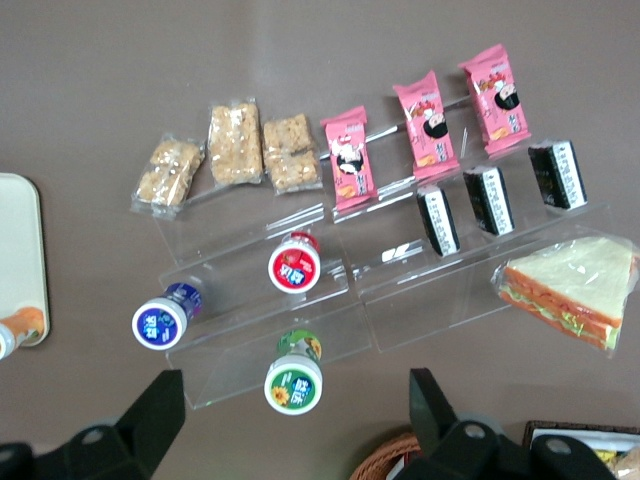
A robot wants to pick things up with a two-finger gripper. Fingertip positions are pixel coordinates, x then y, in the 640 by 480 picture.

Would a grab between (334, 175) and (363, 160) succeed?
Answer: No

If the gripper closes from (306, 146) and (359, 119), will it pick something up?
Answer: No

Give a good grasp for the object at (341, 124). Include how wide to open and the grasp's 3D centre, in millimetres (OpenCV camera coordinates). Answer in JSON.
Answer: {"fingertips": [[323, 180], [375, 154]], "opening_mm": 78, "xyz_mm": [33, -98, 518]}

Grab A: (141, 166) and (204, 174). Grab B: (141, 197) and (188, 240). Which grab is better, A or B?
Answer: A

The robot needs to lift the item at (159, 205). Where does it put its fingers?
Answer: [[142, 164], [199, 189]]

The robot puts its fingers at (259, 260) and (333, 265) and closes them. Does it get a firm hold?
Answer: Yes

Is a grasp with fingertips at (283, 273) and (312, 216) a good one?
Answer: No

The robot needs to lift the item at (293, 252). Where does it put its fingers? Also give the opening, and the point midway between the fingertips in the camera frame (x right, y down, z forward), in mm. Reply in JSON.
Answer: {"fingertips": [[264, 250], [328, 272]], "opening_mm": 76, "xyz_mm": [-31, 24, 436]}

